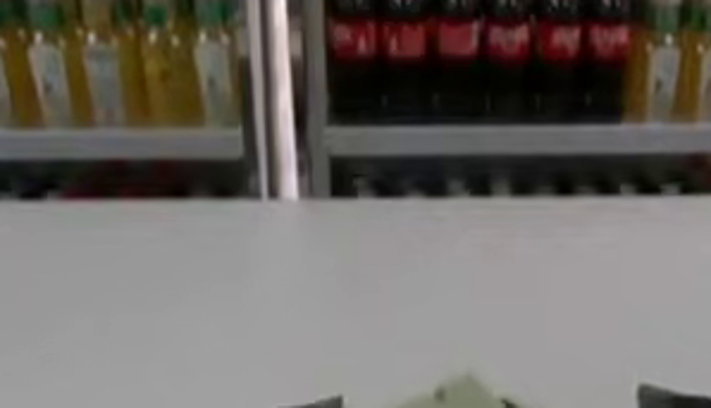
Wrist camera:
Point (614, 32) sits one hundred six centimetres from the camera.
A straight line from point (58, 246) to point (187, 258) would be nine centimetres long.
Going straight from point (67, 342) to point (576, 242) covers thirty-four centimetres.
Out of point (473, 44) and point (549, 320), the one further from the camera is point (473, 44).
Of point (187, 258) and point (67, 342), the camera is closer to point (67, 342).
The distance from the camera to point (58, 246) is fifty-eight centimetres.
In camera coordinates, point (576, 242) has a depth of fifty-six centimetres.
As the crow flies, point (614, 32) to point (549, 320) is seventy-one centimetres.
